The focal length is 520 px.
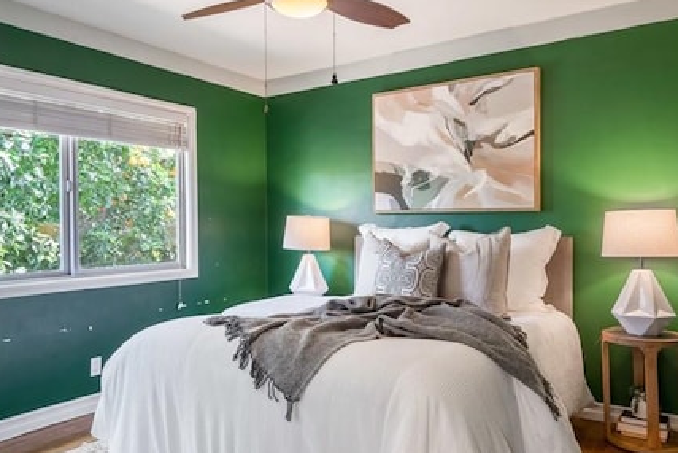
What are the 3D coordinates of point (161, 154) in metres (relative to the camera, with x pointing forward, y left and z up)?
(3.96, 1.35, 0.54)

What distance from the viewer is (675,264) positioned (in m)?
3.05

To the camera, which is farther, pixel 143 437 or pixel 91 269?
pixel 91 269

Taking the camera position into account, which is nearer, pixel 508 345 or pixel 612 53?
pixel 508 345

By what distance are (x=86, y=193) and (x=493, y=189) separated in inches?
108

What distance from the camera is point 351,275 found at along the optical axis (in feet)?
13.9

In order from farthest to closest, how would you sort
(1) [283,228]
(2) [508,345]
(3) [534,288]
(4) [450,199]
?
(1) [283,228]
(4) [450,199]
(3) [534,288]
(2) [508,345]

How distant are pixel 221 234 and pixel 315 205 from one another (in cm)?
82

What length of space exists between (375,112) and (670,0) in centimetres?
194

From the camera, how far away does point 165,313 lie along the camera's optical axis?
387 centimetres

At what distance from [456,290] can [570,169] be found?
1.16m

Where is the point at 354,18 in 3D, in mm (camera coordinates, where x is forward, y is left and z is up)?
(2557, -74, 989)

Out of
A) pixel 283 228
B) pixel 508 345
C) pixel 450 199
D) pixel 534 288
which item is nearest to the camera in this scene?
pixel 508 345

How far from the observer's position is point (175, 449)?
6.97 ft

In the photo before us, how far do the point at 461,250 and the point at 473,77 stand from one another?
4.41ft

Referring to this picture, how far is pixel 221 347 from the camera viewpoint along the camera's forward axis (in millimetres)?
2080

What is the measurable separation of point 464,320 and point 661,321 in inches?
49.2

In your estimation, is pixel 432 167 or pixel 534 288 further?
pixel 432 167

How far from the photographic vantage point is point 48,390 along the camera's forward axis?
10.3 ft

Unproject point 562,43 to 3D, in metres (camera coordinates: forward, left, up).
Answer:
(3.42, -1.42, 1.15)

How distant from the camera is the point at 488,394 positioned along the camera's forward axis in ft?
5.76

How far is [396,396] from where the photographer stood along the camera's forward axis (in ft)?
5.39

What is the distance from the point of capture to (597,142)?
331 cm
